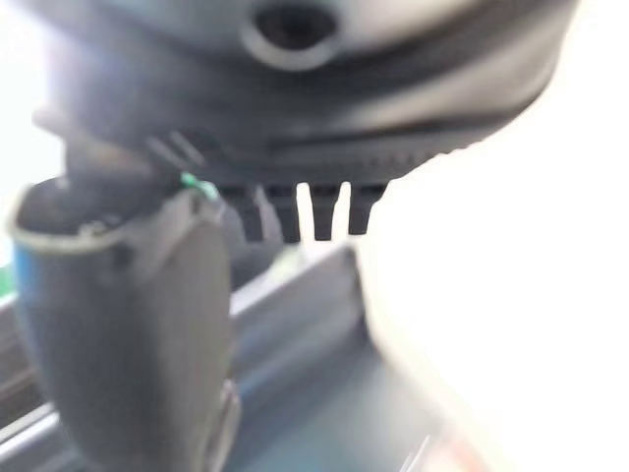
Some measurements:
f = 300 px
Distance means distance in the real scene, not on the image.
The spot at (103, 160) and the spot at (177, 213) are 1.9 centimetres apart.
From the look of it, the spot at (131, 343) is 7.7 centimetres from the camera.
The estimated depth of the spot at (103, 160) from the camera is 6.7 centimetres.
